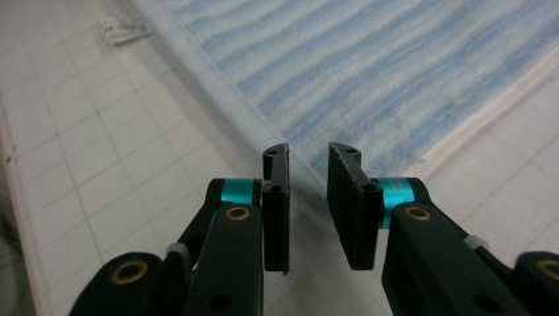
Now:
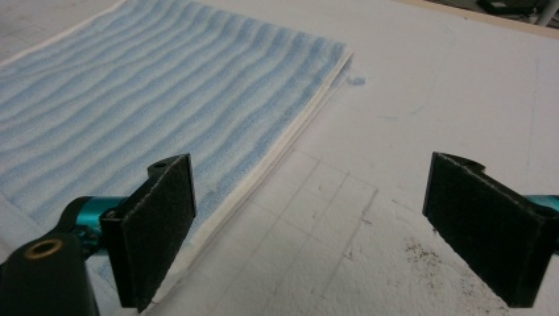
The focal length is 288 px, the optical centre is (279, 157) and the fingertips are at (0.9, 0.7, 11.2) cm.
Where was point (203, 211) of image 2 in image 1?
[437, 127]
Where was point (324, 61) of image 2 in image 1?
out of view
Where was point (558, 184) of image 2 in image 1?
out of view
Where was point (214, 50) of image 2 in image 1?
out of view
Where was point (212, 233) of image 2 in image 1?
[449, 155]
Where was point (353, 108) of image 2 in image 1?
out of view
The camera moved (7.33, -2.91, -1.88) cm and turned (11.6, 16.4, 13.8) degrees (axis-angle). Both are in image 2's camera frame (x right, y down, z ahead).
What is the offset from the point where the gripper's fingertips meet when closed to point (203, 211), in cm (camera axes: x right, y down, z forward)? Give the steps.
Match in image 1: (437, 127)
Lens distortion: small
Corrected for the turn = (437, 127) rotated by (-11.6, -16.4, -13.8) degrees = (338, 162)
Parallax in x = 338 - 203 = 135 px
Pixels from centre = 338 - 279 = 59 px
Depth = (focal length × move right - pixels from centre × move ahead) / parallax = (288 × 7.33 - 59 × (-1.88)) / 135 = (2111.04 - (-110.92)) / 135 = 2221.96 / 135 = 16.5 cm
Right of the camera = (x - centre x) × depth / focal length = (203 - 279) × 16.5 / 288 = -4.4 cm
Down from the camera = (y - centre y) × depth / focal length = (211 - 157) × 16.5 / 288 = 3.1 cm
From the fingertips = (right, down, depth) - fingertips = (-4.4, 3.1, 16.5) - (0.9, 0.7, 11.2) = (-5.3, 2.4, 5.3) cm
Would closing now pinch that exact spot? no
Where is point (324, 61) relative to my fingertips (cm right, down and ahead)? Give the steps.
Match in image 1: out of view, so can't triangulate
Estimated depth ≈ 25.6 cm
Right of the camera = (x - centre x) × depth / focal length = (324 - 279) × 25.6 / 288 = 4.0 cm
Down from the camera = (y - centre y) × depth / focal length = (61 - 157) × 25.6 / 288 = -8.5 cm
From the fingertips = (right, down, depth) - fingertips = (4.0, -8.5, 25.6) - (0.9, 0.7, 11.2) = (3.1, -9.2, 14.4) cm
Would closing now pinch that exact spot? no
